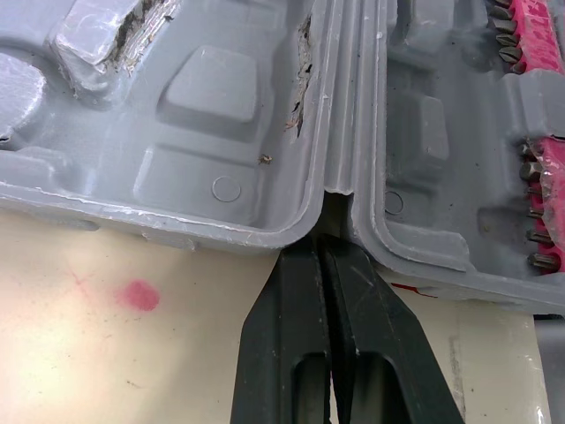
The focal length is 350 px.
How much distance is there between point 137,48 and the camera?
108mm

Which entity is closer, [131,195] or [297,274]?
[297,274]

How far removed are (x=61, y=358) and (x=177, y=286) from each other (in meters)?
0.032

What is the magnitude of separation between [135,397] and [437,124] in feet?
0.391

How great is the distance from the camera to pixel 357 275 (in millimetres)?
70

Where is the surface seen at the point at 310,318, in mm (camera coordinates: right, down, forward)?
(5, 18, 61)

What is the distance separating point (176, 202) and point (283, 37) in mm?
73

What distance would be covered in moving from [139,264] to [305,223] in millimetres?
49

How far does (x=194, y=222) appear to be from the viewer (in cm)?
8.1

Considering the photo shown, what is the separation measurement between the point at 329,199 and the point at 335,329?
0.124 ft

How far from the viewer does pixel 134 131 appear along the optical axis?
4.06 inches

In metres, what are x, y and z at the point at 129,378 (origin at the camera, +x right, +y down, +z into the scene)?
(-0.039, 0.042, 0.087)

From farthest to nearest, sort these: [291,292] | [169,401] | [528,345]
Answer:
[528,345]
[169,401]
[291,292]

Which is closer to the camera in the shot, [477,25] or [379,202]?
[379,202]

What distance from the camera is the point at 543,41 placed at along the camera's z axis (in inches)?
5.12

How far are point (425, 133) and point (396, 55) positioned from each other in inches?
1.46

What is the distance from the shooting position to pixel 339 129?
0.289 ft

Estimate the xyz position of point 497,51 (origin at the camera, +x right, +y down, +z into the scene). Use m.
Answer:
(0.085, -0.064, 0.135)

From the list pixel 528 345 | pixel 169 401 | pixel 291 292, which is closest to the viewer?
pixel 291 292

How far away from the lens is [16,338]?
8.6 cm

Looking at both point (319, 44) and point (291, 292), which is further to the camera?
point (319, 44)

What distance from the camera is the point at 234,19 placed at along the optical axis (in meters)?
0.124

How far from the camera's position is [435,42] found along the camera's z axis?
12.8 cm
